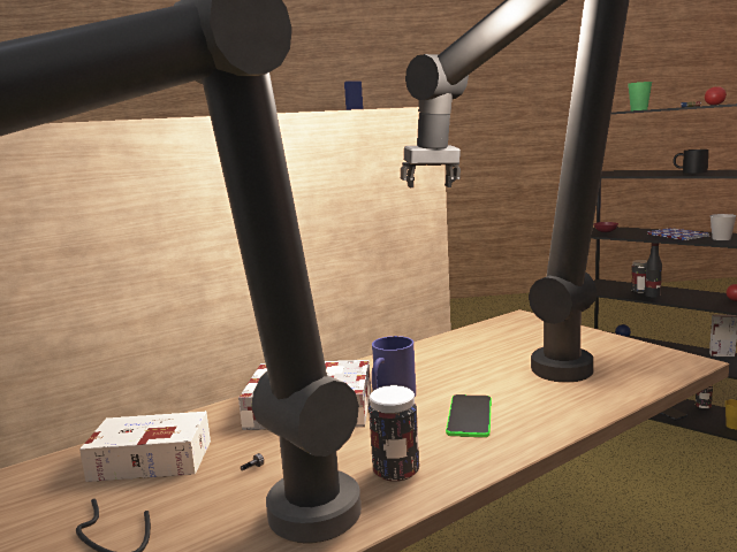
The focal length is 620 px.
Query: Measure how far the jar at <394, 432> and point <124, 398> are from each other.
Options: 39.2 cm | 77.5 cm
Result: 77.5 cm
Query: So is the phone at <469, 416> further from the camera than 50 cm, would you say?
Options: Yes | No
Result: Yes
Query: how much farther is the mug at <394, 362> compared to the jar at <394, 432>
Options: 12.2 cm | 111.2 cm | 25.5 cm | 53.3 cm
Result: 25.5 cm
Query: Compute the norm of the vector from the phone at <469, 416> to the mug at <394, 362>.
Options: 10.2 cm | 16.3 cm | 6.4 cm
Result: 16.3 cm
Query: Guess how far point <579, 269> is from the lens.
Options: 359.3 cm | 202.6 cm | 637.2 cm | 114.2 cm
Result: 114.2 cm
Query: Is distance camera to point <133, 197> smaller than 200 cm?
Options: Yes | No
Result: Yes
